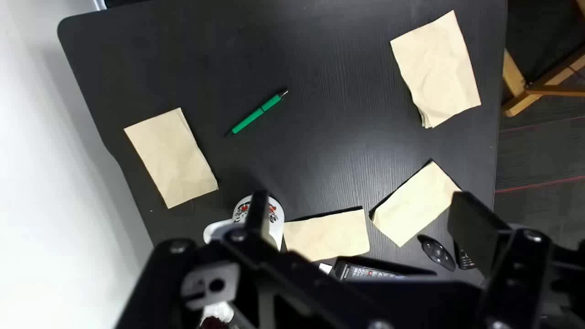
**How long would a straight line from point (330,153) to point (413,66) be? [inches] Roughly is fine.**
Approximately 8 inches.

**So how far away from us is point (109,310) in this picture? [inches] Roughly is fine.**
Looks like 24 inches.

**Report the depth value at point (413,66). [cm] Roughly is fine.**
Roughly 55 centimeters from the viewpoint.

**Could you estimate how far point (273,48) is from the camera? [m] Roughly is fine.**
About 0.54 meters.

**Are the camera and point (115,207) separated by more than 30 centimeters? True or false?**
True

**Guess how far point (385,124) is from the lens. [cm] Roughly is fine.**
The depth is 60 centimeters.

